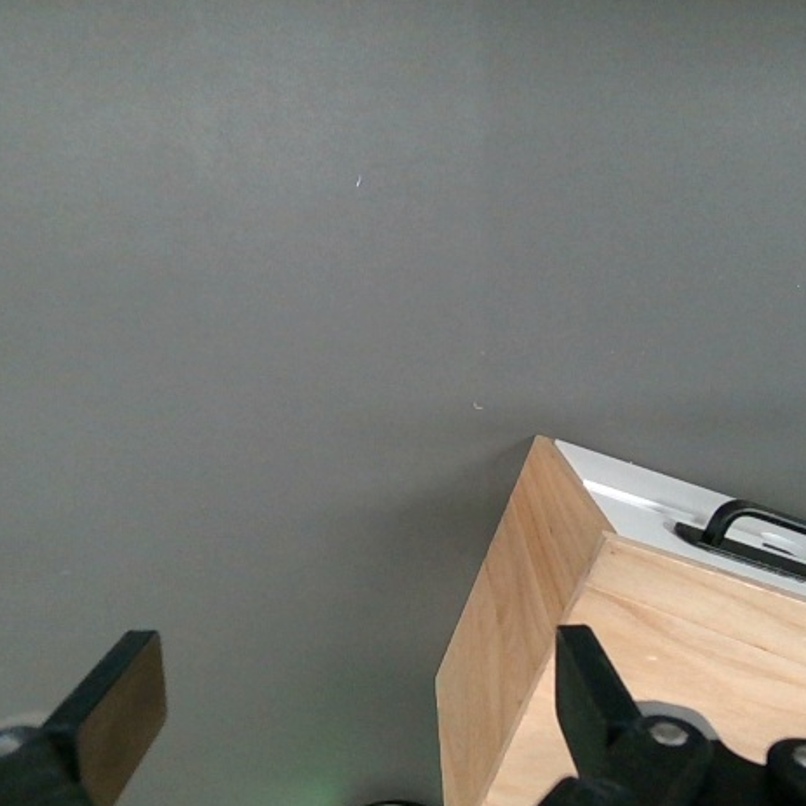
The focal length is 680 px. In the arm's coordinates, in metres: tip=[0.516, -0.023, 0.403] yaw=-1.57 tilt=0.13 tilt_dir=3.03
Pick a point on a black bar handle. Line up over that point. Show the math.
Black bar handle: pixel (709, 540)
Where the gripper would land: (398, 382)
Offset right in the picture ≈ 0.201 m
Offset up in the picture ≈ -0.079 m
Picture right, in the arm's axes = (cos(yaw), sin(yaw)) = (cos(-1.57), sin(-1.57)) = (0.001, -1.000)
Picture up, in the arm's axes = (-sin(yaw), cos(yaw)) = (1.000, 0.001)
Move = offset right · picture right + offset up · picture up = 0.201 · (0.001, -1.000) + (-0.079) · (1.000, 0.001) = (-0.079, -0.201) m
Target = tip + move = (0.516, -0.023) + (-0.079, -0.201) = (0.437, -0.224) m
Distance to move = √((-0.079)² + (-0.201)²) = 0.216 m
Lined up to begin with (within 0.02 m)? 0.216 ≥ 0.02, so no
